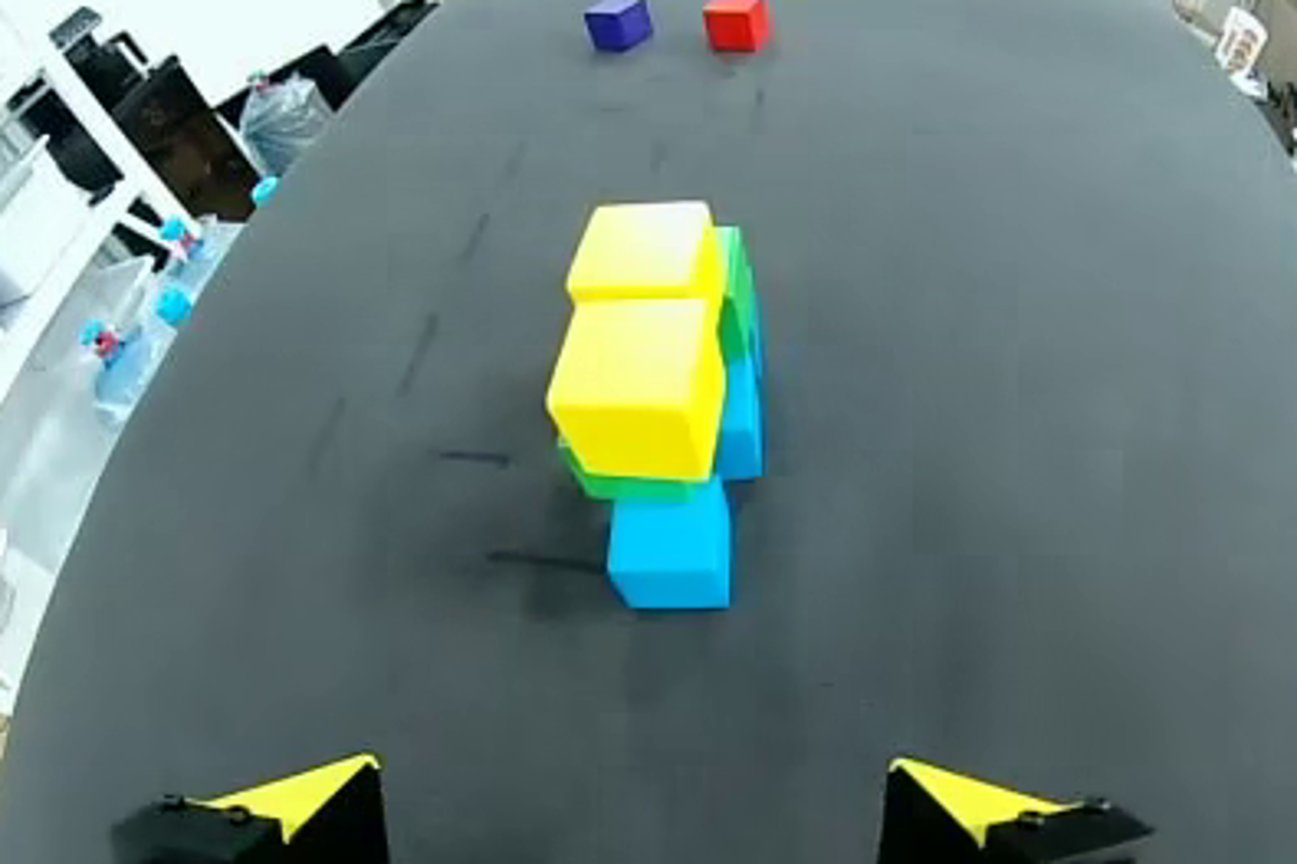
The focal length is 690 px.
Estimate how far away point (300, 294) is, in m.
0.336
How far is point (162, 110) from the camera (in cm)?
125.3
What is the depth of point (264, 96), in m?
1.502
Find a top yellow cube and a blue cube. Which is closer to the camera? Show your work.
Top yellow cube: at (645, 248), depth ~ 15.6 cm
Blue cube: at (668, 560), depth ~ 18.5 cm
Compare the depths: 15.6 < 18.5
Closer to the camera: top yellow cube
